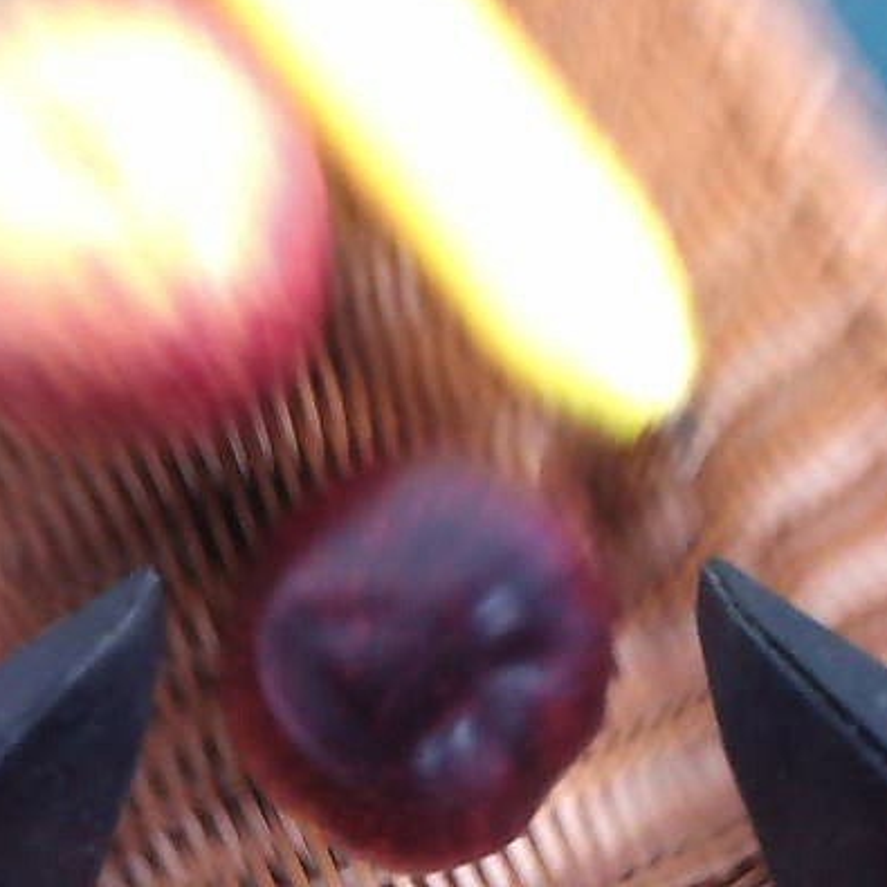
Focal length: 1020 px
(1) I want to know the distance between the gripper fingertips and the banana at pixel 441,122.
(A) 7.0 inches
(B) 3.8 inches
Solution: B
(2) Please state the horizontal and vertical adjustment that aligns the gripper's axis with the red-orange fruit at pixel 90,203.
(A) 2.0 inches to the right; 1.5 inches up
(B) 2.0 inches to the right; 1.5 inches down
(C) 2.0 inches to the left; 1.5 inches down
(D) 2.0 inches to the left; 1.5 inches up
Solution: D
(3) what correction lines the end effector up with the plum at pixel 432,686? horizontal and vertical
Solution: 0.1 inches to the left; 0.7 inches down.
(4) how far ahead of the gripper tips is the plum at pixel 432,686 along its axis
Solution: 0.3 inches.
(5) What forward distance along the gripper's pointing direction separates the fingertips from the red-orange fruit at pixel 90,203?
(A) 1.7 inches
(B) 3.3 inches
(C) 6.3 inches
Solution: A
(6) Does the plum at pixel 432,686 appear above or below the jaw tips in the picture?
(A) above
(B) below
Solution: B
